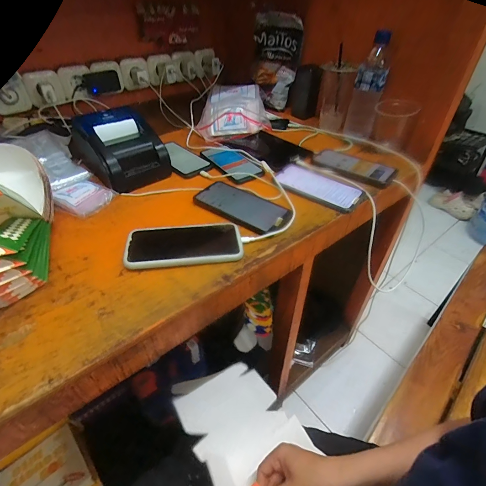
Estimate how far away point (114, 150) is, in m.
0.555
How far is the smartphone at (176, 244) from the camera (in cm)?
44.8
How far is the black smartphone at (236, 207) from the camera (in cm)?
52.4
